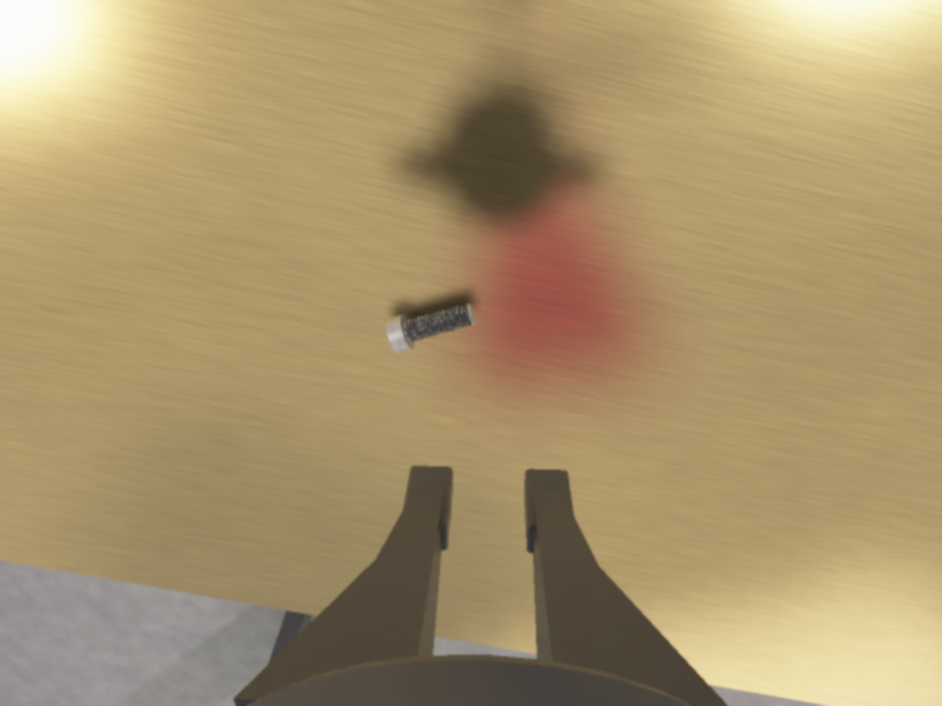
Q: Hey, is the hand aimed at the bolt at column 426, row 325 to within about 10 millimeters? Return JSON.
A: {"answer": false}
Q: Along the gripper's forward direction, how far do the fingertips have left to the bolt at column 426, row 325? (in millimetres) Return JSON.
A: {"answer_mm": 83}
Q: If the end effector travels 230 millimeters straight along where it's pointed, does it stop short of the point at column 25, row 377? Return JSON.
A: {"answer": false}
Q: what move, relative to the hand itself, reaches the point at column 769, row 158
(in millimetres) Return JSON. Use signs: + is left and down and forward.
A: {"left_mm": -82, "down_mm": -49, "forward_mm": 90}
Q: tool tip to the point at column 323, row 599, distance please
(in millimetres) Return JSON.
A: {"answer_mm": 207}
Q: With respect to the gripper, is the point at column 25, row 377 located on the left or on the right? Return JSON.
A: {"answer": "left"}
